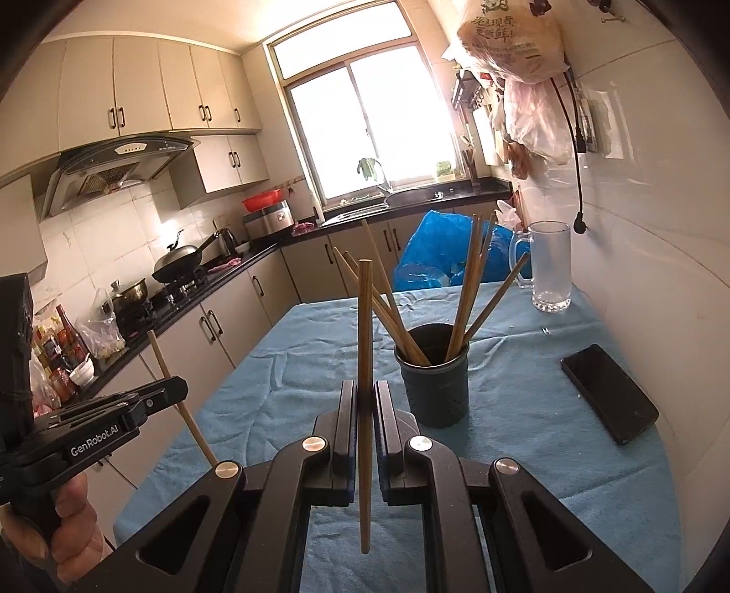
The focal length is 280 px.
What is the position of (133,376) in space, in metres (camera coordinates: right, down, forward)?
(-0.829, 0.222, 0.764)

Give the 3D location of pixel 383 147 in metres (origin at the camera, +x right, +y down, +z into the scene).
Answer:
(0.177, -1.260, 1.824)

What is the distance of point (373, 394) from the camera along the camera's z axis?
0.369ft

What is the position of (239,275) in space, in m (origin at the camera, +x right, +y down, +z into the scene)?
(-0.636, -0.216, 1.382)

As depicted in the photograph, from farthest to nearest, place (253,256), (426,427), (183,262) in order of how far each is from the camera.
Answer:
(253,256) → (183,262) → (426,427)

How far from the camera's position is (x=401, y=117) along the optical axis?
5.449 feet

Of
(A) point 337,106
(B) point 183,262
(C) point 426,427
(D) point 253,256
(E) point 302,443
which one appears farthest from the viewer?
(A) point 337,106

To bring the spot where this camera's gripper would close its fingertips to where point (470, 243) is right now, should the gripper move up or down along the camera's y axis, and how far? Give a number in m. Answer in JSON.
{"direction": "up", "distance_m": 0.104}

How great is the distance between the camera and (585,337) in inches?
13.23

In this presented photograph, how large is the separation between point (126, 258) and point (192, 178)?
0.657m

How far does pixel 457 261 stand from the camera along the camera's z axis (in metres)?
0.850

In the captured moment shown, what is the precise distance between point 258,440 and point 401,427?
0.341 meters

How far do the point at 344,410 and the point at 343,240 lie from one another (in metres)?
1.587

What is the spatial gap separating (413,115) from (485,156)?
642 mm

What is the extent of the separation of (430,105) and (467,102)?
0.371 m

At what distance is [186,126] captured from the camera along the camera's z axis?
1.132m

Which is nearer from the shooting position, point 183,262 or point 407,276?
point 407,276

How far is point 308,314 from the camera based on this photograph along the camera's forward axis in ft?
2.270

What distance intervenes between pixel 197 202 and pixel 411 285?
167.2 centimetres

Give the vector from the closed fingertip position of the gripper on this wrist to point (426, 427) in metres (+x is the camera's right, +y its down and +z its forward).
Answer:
(0.080, 0.097, 0.184)

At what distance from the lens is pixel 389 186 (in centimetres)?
177.8

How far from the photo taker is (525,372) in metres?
0.332

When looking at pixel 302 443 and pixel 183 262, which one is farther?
pixel 183 262

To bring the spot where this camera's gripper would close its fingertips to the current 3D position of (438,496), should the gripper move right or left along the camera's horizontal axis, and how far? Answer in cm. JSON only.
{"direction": "right", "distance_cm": 1.8}

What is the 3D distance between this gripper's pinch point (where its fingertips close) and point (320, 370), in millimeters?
359

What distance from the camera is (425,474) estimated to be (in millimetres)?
70
